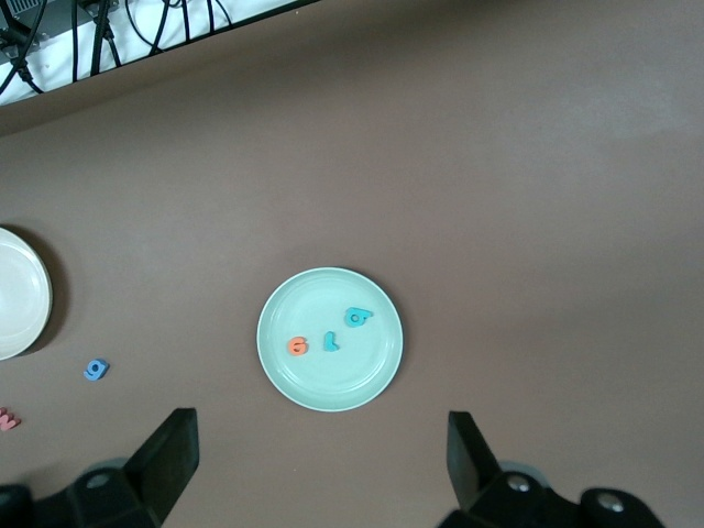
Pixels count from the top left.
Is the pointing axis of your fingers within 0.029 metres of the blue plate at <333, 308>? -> no
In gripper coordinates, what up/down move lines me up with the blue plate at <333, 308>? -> down 0.049 metres
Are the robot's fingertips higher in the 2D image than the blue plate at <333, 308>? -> no
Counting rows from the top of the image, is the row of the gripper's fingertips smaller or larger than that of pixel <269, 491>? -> smaller
